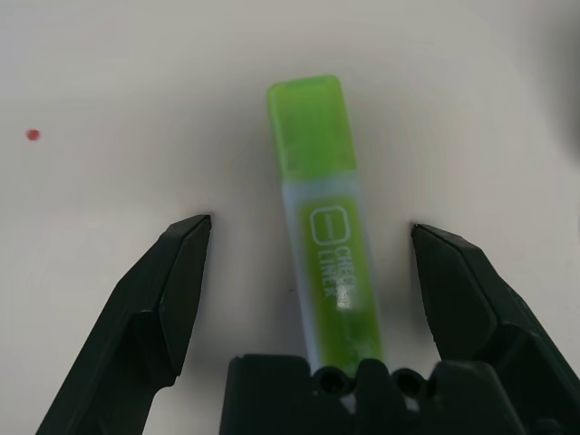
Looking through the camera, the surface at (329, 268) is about 11 cm away.
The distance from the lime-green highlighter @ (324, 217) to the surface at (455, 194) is 5 cm.
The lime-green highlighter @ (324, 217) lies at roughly 11 cm from the camera.
